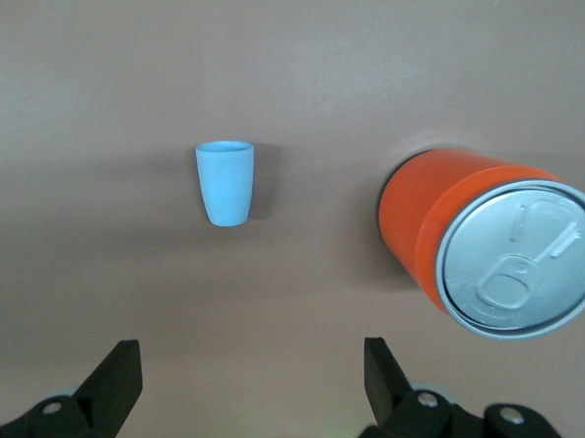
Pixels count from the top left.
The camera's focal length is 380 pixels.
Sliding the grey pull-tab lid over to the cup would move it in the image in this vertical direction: up.
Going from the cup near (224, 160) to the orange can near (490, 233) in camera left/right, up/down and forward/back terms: 26.8 centimeters to the right, 8.3 centimeters down and 12.6 centimeters back.
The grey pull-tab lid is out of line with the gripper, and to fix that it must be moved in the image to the left.
